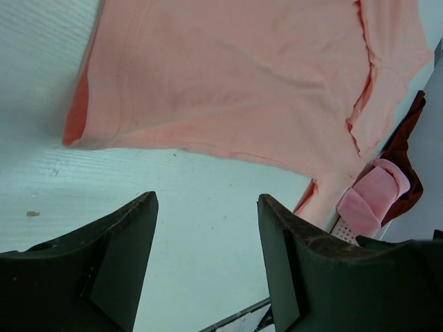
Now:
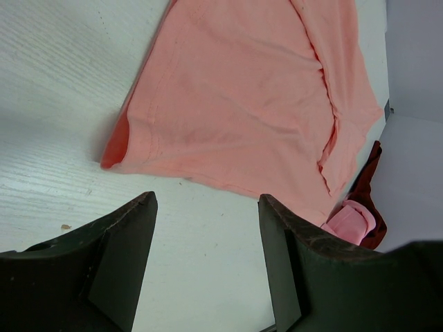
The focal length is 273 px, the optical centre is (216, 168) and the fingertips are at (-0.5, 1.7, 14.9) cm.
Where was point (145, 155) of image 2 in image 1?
[113, 128]
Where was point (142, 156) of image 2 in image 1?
[110, 129]
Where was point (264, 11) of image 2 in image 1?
out of view
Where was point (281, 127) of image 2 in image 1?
[301, 80]
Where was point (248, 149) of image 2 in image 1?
[258, 109]
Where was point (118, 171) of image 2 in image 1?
[86, 147]
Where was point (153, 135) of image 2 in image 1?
[124, 100]
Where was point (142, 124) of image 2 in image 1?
[109, 87]
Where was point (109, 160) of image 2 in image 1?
[71, 135]
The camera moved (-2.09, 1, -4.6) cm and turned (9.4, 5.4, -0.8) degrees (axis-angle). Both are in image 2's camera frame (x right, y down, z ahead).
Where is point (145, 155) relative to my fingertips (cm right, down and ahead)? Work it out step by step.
Same point in image 1: (113, 128)
Lens distortion: small
Without the rotation = (113, 128) rotated by (-9.4, -5.4, 0.8) degrees = (84, 171)
Disparity in x = 84 − 145 = -61 px
Pixels from centre = 84 − 216 = -132 px
Depth = (focal length × move right − pixels from centre × move ahead) ÷ disparity = (273 × (-2.09) − (-132) × (-4.6)) ÷ (-61) = (-570.57 − 607.2) ÷ (-61) = -1177.77 ÷ (-61) = 19.3 cm
Right of the camera = (x − centre x) × depth ÷ focal length = (145 − 216) × 19.3 ÷ 273 = -5.0 cm
Down from the camera = (y − centre y) × depth ÷ focal length = (155 − 168) × 19.3 ÷ 273 = -0.9 cm
Offset = (right, down, depth) − fingertips = (-5.0, -0.9, 19.3) − (-0.5, 1.7, 14.9) = (-4.5, -2.6, 4.4) cm
Between the fingers? no
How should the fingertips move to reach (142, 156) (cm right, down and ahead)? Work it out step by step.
Same point in image 1: (110, 129)
Lens distortion: small
Without the rotation = (110, 129) rotated by (-9.4, -5.4, 0.8) degrees = (81, 172)
Disparity in x = 81 − 142 = -61 px
Pixels from centre = 81 − 216 = -135 px
Depth = (focal length × move right − pixels from centre × move ahead) ÷ disparity = (273 × (-2.09) − (-135) × (-4.6)) ÷ (-61) = (-570.57 − 621) ÷ (-61) = -1191.57 ÷ (-61) = 19.5 cm
Right of the camera = (x − centre x) × depth ÷ focal length = (142 − 216) × 19.5 ÷ 273 = -5.3 cm
Down from the camera = (y − centre y) × depth ÷ focal length = (156 − 168) × 19.5 ÷ 273 = -0.9 cm
Offset = (right, down, depth) − fingertips = (-5.3, -0.9, 19.5) − (-0.5, 1.7, 14.9) = (-4.8, -2.6, 4.6) cm
Between the fingers? no
